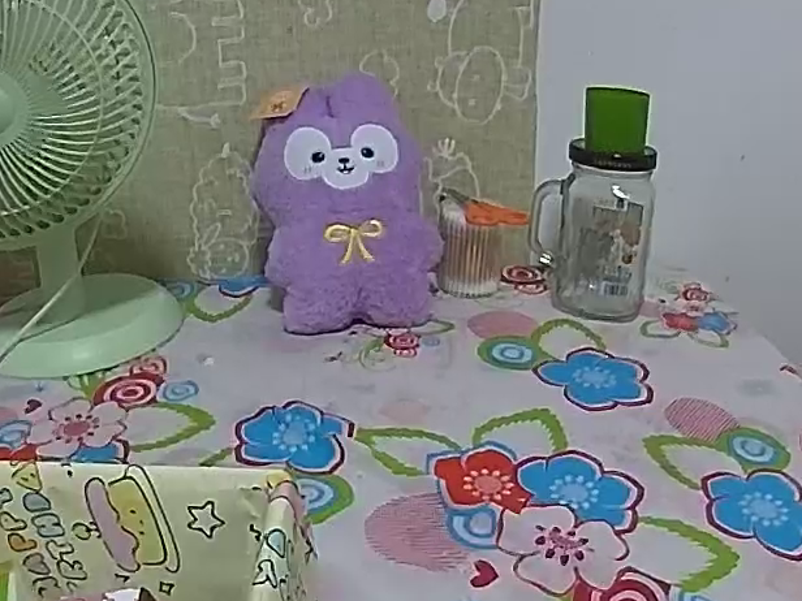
Query: In the camera image, which way does the gripper travel when it goes straight from the green desk fan over to the purple plush toy: right or left?
Result: Right.
Query: Viewing this photo the right way up, on which side of the green lid does the green desk fan appear: left or right?
Result: Left.
Query: Suppose someone exchanges the positions of the green lid and the purple plush toy; where would the green lid sit relative to the purple plush toy in the photo, right or left?
Result: Left.
Query: With a dark bar growing down from the image's top, would the green desk fan stay uncovered longer than the purple plush toy?
Result: No.
